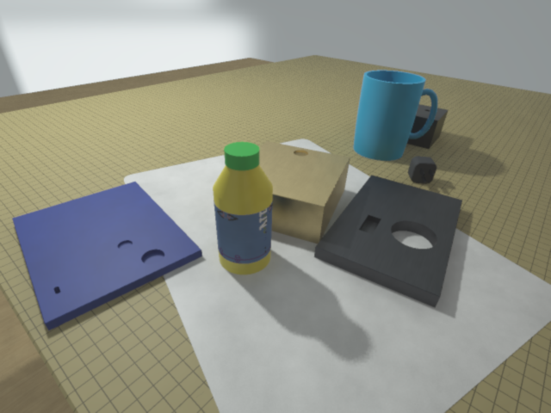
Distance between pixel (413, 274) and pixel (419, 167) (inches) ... 9
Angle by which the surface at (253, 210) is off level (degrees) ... 90
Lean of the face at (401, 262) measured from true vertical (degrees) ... 90
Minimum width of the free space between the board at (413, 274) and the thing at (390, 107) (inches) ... 3
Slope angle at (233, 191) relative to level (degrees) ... 60
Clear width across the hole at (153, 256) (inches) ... 1
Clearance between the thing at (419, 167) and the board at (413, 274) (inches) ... 1
